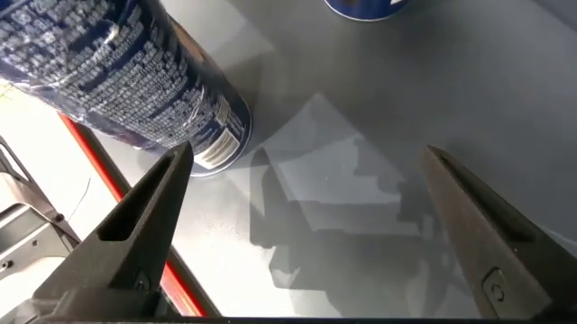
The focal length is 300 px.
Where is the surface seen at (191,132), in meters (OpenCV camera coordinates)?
(-0.046, -0.014, 0.140)

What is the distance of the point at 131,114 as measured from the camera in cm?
10.8

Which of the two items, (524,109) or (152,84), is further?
(524,109)

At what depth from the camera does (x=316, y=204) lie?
189 millimetres

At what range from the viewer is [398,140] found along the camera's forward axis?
0.19 metres

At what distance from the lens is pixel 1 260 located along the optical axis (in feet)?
1.01

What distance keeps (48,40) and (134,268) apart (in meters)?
0.06

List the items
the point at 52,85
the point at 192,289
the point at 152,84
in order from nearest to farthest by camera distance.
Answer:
the point at 52,85 → the point at 152,84 → the point at 192,289

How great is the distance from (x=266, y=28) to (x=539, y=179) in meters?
0.21

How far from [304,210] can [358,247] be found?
0.04m

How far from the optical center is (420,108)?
0.20 meters

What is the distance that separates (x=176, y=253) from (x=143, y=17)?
0.15 meters

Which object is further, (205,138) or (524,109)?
(524,109)

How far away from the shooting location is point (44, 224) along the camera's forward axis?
0.33 m

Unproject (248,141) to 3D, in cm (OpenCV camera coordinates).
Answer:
(-2.7, -1.3, 20.2)

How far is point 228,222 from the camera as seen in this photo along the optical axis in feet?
0.64

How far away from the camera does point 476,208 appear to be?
8.6 cm

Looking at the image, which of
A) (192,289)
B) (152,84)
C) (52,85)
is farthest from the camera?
(192,289)

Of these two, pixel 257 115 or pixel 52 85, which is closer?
pixel 52 85

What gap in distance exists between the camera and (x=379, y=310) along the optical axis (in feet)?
0.56

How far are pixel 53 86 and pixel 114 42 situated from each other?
0.85 inches

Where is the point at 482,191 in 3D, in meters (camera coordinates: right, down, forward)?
(0.061, 0.010, 0.092)

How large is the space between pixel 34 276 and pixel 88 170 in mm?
209
